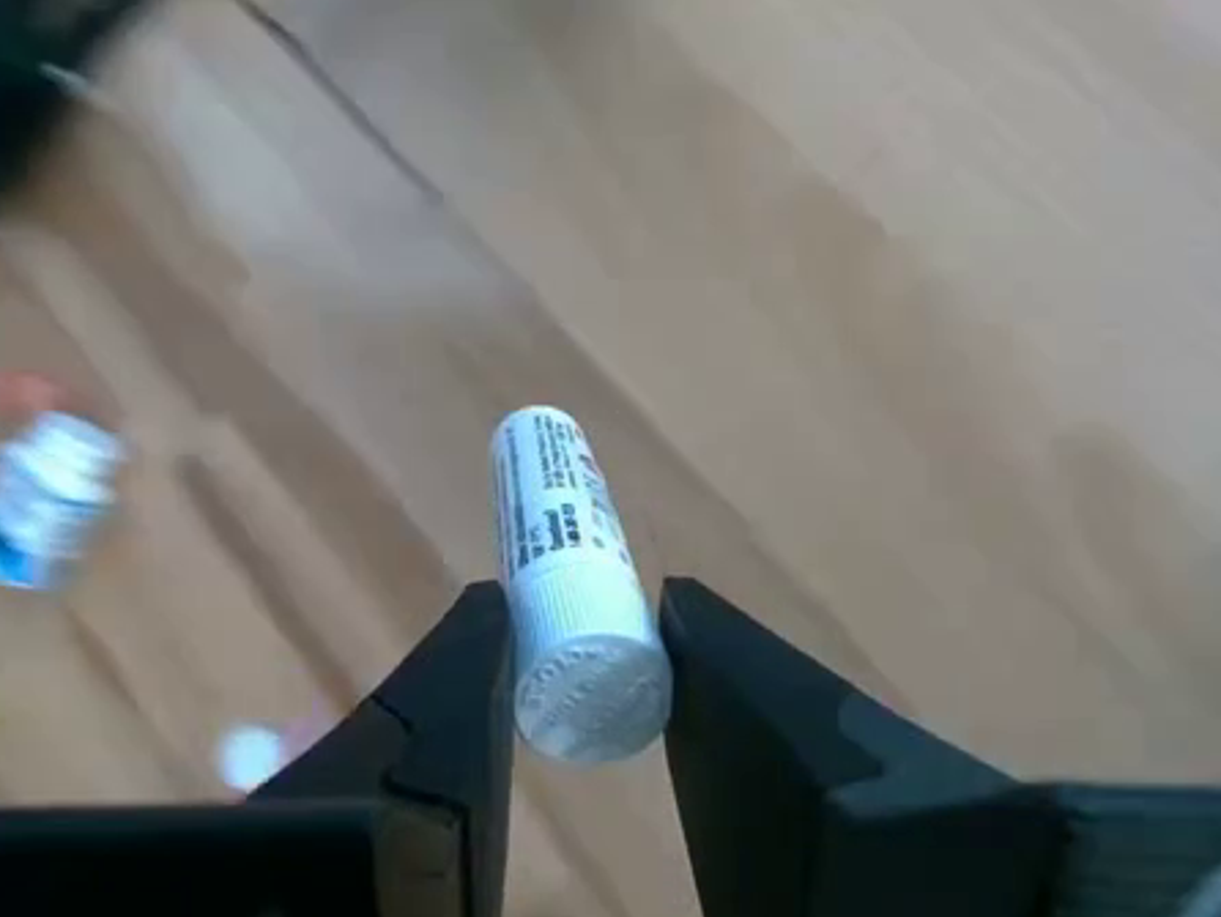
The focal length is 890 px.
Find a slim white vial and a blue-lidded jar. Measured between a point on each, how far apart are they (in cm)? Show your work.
Slim white vial: pixel (587, 647), depth ≈ 9.1 cm
Blue-lidded jar: pixel (39, 502), depth ≈ 43.7 cm
Offset across the image ≈ 23.9 cm
Depth offset = 43.7 - 9.1 = 34.6 cm
Distance = √(offset across the image² + depth offset²) = √(23.9² + 34.6²) = 42.1 cm
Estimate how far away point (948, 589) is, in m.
0.219
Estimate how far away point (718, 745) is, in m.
0.077
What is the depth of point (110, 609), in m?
0.465
